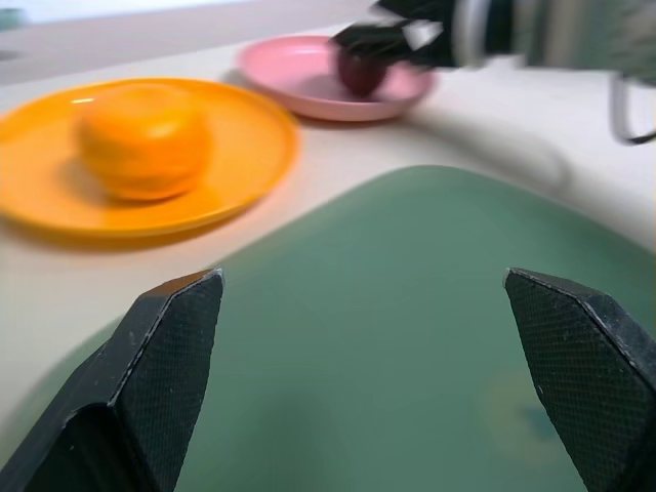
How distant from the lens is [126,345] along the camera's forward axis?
6.4 cm

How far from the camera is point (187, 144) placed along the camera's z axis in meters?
0.23

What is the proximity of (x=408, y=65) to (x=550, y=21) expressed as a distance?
103mm

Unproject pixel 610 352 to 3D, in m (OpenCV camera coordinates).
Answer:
(0.046, 0.017, 0.065)

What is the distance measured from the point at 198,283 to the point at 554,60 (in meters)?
0.28

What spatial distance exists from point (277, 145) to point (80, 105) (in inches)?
5.99

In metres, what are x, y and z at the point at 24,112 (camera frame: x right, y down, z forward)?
(-0.211, -0.094, 0.276)

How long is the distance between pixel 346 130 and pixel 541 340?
0.930 feet

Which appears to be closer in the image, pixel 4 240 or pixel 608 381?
pixel 608 381

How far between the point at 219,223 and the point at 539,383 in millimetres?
191

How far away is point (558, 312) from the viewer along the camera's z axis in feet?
0.26

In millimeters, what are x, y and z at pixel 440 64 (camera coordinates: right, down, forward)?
(83, -136, 297)

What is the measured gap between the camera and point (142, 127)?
219 mm

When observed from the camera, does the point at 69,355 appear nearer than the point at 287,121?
Yes

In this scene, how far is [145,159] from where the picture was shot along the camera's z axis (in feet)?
0.73

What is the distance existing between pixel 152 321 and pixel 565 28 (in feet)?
0.95

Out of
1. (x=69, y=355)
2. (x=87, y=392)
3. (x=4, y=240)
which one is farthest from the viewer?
(x=4, y=240)

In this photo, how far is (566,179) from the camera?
308 mm

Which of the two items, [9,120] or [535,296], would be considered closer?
[535,296]

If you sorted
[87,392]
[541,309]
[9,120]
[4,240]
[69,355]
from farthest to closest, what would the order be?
[9,120] > [4,240] > [69,355] > [541,309] > [87,392]

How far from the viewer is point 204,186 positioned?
0.26 m

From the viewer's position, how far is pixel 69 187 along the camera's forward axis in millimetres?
243

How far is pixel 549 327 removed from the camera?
83 mm
